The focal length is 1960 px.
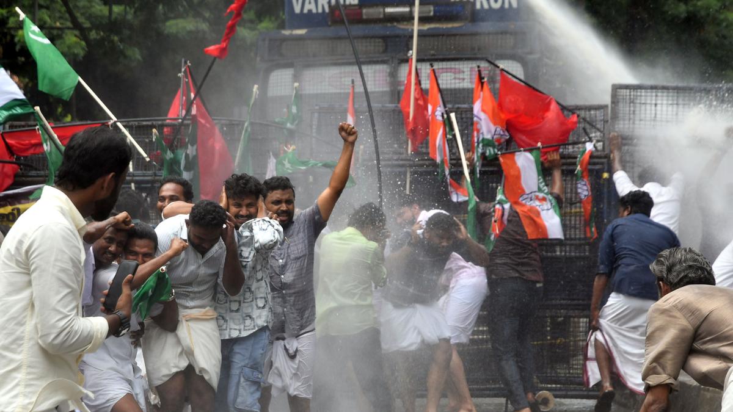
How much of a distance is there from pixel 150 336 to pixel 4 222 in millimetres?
3357

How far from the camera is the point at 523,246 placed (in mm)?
15602

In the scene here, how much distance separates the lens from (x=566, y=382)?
1597 centimetres

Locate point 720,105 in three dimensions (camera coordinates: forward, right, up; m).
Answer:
(16.59, 3.00, 0.85)

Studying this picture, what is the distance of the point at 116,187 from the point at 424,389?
31.1ft

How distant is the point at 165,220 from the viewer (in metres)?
11.1

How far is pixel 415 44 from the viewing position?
1694cm

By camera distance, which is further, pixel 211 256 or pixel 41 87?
pixel 41 87

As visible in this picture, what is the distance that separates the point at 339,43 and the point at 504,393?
6.67 m

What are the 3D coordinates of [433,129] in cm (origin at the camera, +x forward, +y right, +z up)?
(1642, 57, 64)

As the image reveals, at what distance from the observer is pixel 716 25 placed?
33250mm

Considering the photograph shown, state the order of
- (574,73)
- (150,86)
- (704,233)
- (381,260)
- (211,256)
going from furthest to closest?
(150,86), (574,73), (704,233), (381,260), (211,256)

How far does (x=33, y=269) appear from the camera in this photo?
5957 millimetres

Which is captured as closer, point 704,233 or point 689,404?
point 689,404

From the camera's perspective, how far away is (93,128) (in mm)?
6684

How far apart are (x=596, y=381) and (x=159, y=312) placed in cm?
570

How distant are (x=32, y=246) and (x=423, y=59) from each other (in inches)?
593

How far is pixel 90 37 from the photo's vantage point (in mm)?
30875

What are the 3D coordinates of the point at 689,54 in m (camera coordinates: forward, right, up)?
(33.62, 5.55, 2.60)

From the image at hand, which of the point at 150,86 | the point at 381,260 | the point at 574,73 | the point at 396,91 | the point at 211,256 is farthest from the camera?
the point at 150,86

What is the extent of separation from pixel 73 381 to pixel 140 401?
13.8ft

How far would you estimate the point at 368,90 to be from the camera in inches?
839

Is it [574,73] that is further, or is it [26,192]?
[574,73]
